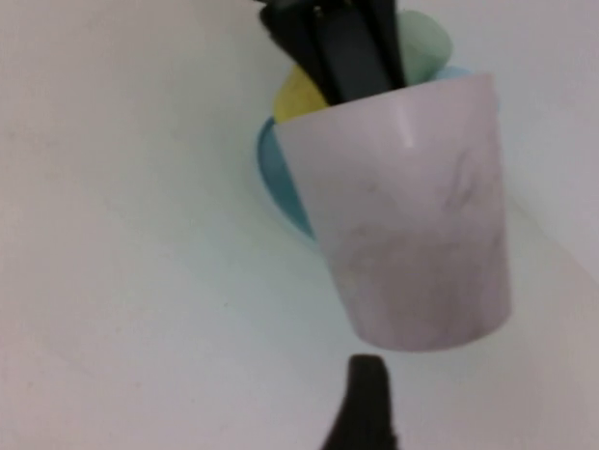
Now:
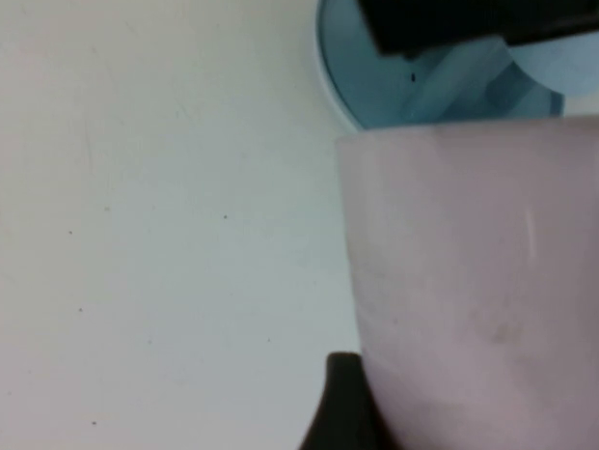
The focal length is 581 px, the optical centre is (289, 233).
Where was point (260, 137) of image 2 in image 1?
[245, 244]
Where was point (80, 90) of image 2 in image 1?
[111, 225]
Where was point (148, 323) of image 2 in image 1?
[191, 388]
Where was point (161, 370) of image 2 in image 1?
[208, 421]
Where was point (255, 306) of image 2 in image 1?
[266, 365]
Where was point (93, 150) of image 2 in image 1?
[128, 266]
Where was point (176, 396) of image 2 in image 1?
[222, 439]
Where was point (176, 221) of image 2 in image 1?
[197, 310]
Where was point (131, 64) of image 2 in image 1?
[144, 203]
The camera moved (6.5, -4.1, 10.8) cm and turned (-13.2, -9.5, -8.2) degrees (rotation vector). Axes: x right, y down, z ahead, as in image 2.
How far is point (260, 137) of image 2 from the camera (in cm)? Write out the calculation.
Same point in image 1: (245, 244)
Lens distortion: small
Without the rotation = (245, 244) rotated by (13.2, 9.5, 8.2) degrees = (350, 109)
Shift in x = 350 − 260 = 90 px
Pixels from centre = 350 − 289 = 61 px
Depth = (focal length × move right − pixels from centre × move ahead) / shift = (581 × 6.5 − 61 × 10.8) / 90 = (3776.5 − 658.8) / 90 = 3117.7 / 90 = 34.6 cm
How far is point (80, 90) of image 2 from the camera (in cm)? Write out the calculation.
Same point in image 1: (111, 225)
Lens distortion: small
Without the rotation = (111, 225) rotated by (13.2, 9.5, 8.2) degrees = (221, 72)
Shift in x = 221 − 80 = 141 px
Pixels from centre = 221 − 289 = -68 px
Depth = (focal length × move right − pixels from centre × move ahead) / shift = (581 × 6.5 − (-68) × 10.8) / 141 = (3776.5 − (-734.4)) / 141 = 4510.9 / 141 = 32.0 cm
